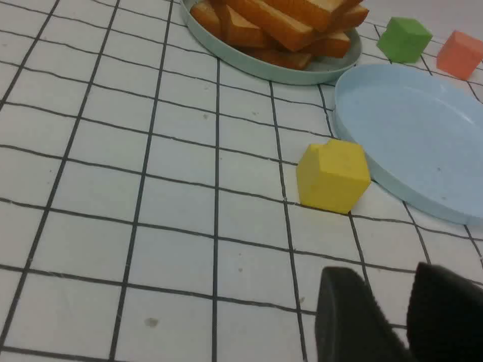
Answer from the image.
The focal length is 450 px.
Q1. If a cursor moved straight across the picture from left to right, would it pass the yellow block at x=332, y=171 before the pink block at x=462, y=53?
A1. yes

Q2. Which way should the camera pan to bring the yellow block at x=332, y=171 to the centre of the view, left or right?
A2. right

Q3. Could the gripper sweep through the whole right half of the photo and hit the part of the sandwich plate at x=325, y=68?
A3. yes

Q4. If the image were rotated by two quarter turns, would the pink block at x=462, y=53 sit on the left or right?
A4. left

Q5. If you crop this photo a little at a time from the top edge, which of the yellow block at x=332, y=171 or the pink block at x=462, y=53 gets cut off first?
A5. the pink block

